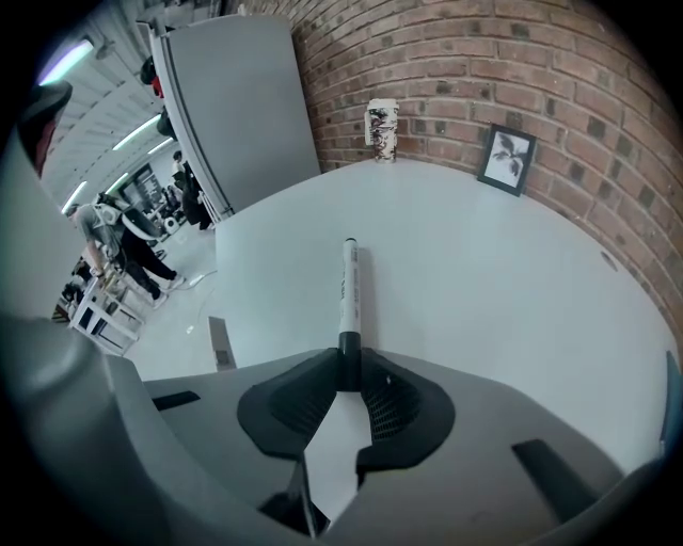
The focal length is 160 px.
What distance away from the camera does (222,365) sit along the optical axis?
29.0 cm

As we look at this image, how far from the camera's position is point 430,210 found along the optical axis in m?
0.22

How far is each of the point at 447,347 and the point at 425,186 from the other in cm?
30.7

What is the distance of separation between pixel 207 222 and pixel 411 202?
3.21 metres

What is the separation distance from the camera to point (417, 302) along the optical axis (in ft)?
0.43

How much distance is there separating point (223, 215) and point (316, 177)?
46.4 centimetres

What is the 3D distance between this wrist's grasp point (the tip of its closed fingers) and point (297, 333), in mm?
43

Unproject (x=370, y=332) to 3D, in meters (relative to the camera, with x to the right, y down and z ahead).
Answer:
(0.017, 0.048, 0.122)

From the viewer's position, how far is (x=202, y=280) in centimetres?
133.4

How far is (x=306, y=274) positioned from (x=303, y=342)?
75mm

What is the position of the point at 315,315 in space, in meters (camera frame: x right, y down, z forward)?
(-0.030, 0.039, 0.138)

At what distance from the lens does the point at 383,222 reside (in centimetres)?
21.7

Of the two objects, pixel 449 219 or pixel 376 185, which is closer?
pixel 449 219

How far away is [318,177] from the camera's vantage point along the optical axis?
1.348ft

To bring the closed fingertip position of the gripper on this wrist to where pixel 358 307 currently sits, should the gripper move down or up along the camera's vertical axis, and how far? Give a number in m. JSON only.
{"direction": "up", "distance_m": 0.025}

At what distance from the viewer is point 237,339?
0.13 m

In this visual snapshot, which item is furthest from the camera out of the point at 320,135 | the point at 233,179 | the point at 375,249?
the point at 320,135

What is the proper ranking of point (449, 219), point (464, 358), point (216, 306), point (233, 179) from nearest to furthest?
point (464, 358)
point (449, 219)
point (233, 179)
point (216, 306)

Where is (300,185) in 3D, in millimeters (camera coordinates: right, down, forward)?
(-130, -231, 391)

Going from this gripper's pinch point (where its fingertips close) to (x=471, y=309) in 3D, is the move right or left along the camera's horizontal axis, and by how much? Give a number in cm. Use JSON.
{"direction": "right", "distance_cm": 11.2}

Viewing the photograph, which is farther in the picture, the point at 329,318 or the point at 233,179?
the point at 233,179

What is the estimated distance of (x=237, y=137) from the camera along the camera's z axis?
0.43 metres

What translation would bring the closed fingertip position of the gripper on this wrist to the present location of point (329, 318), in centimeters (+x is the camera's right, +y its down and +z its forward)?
(-1.0, -1.3, 2.8)

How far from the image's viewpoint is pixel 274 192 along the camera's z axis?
26.25 inches

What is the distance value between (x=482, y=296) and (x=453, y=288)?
3.0 cm

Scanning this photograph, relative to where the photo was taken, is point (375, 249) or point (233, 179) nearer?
point (375, 249)

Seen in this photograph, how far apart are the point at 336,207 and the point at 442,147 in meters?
0.38
